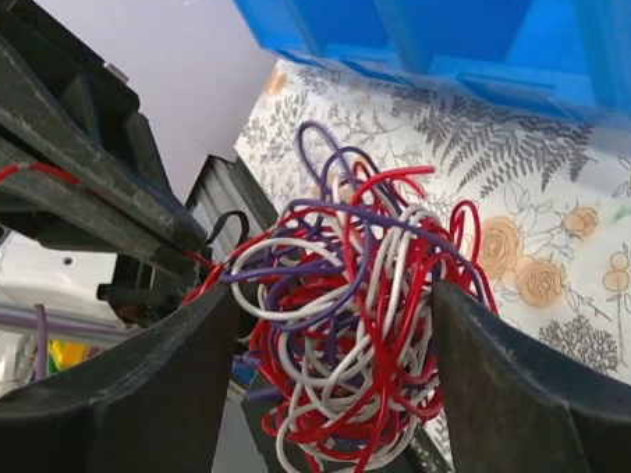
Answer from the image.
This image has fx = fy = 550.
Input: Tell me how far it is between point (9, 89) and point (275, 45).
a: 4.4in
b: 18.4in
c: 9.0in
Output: b
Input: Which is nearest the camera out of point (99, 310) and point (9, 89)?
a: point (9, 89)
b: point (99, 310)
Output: a
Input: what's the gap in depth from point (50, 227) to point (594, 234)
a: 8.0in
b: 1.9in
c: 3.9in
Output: c
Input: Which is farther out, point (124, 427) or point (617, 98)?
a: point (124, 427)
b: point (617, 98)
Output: b
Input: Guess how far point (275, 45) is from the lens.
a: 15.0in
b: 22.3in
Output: b
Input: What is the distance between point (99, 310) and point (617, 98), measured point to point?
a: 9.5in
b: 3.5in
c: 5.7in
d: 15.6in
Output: d
